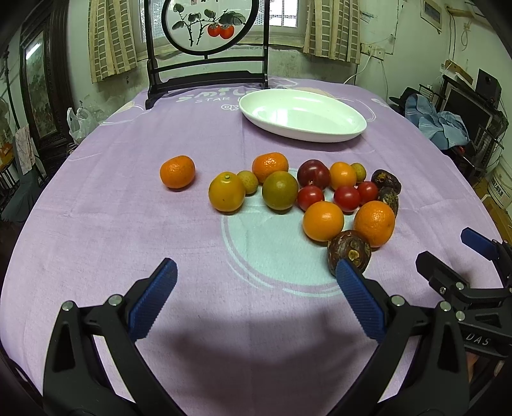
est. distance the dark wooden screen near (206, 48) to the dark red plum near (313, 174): 49 cm
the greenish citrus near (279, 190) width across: 4 cm
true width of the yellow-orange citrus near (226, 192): 4 cm
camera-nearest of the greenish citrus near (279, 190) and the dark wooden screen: The greenish citrus
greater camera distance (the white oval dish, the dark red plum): The white oval dish
